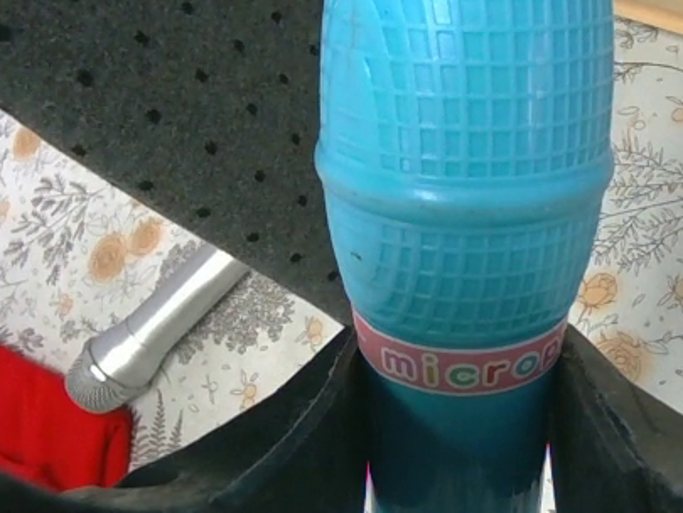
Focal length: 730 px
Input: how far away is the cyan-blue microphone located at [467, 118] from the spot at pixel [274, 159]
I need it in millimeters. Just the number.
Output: 170
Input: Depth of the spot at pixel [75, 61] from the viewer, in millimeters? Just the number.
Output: 203
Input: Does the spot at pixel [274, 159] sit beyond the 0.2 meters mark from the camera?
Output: yes
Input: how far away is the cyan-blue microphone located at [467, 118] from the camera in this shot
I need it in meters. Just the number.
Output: 0.090
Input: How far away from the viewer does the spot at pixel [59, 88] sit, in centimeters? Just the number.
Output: 20.2
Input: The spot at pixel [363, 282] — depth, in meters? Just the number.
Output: 0.109
